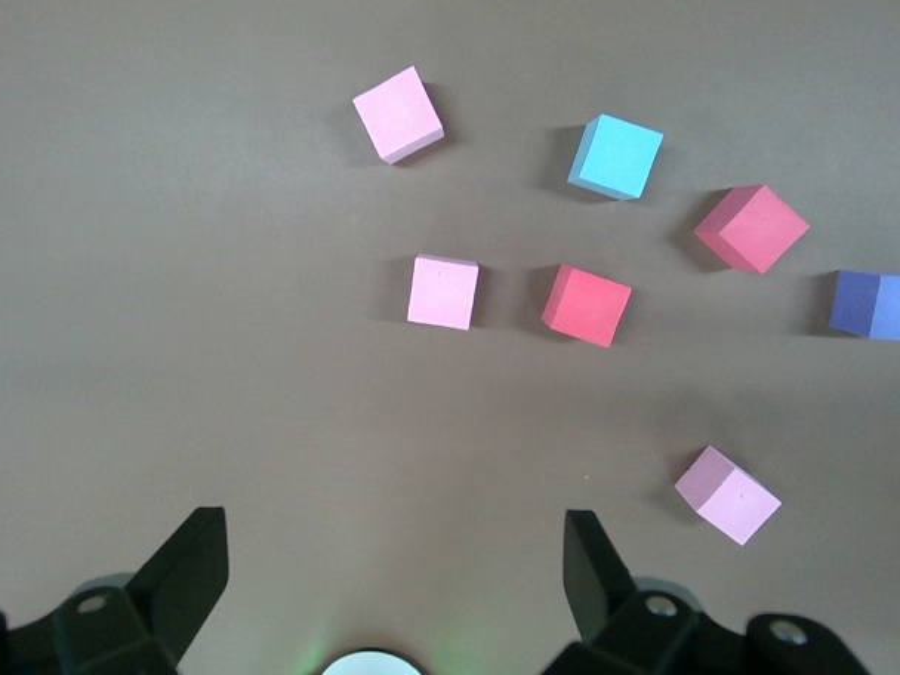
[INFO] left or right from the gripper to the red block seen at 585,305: Right
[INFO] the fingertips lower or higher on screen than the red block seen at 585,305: Lower
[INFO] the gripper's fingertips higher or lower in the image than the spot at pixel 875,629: Higher
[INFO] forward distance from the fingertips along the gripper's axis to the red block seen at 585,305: 38 cm
